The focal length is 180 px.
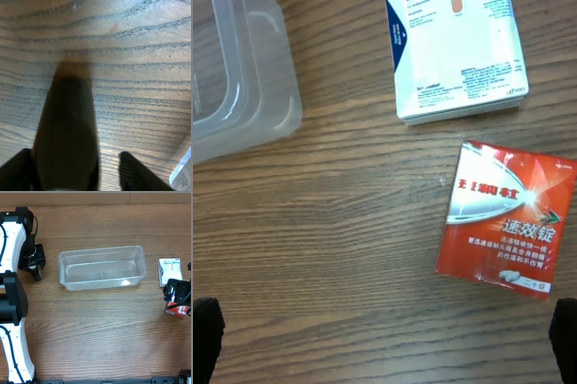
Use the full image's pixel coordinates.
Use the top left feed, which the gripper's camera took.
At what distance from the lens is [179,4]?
0.109 meters

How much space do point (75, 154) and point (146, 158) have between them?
12.2 centimetres

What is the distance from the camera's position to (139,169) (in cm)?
7.3

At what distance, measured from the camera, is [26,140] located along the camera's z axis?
0.521 ft

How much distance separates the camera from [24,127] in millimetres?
151

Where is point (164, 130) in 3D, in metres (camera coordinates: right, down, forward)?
(0.058, 0.030, 0.161)

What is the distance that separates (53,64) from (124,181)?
3.31 inches

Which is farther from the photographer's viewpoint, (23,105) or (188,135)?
(188,135)

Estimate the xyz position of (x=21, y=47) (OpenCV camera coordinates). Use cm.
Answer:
(-5.0, -3.2, 11.5)

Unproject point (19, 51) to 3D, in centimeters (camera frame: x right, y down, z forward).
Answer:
(-5.2, -3.0, 11.6)

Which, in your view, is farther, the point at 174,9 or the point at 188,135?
the point at 188,135

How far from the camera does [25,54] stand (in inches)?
4.63

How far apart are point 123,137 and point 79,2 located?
11.4 centimetres

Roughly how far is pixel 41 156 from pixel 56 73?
0.217ft

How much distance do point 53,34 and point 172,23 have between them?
0.074 m

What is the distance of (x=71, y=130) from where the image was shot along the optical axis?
8.5 centimetres

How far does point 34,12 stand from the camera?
0.105m

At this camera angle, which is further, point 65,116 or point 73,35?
point 73,35

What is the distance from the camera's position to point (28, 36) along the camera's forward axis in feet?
0.366

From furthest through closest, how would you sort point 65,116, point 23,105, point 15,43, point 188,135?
point 188,135
point 23,105
point 15,43
point 65,116

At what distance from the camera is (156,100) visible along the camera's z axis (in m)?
0.144

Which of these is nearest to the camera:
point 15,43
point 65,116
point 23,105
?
point 65,116

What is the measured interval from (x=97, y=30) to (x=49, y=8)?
0.106 ft
